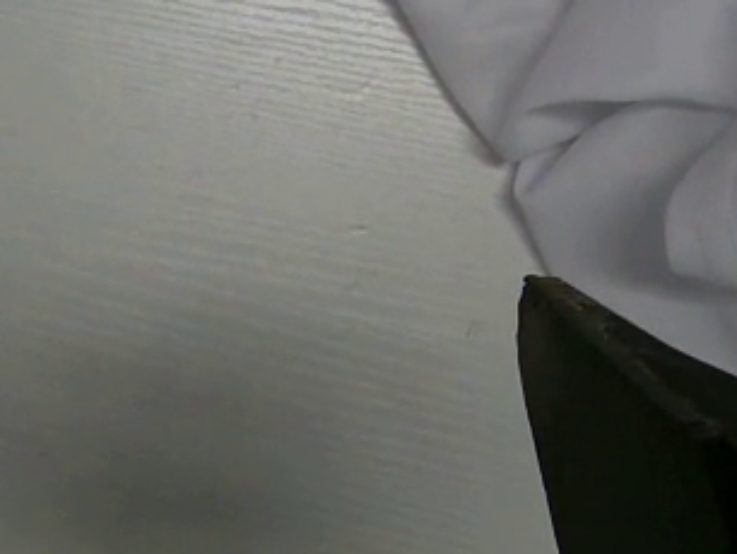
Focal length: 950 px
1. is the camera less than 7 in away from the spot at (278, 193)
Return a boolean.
false
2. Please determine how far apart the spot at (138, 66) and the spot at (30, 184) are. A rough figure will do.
2 in
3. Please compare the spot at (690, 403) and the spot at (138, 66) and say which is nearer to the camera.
the spot at (690, 403)
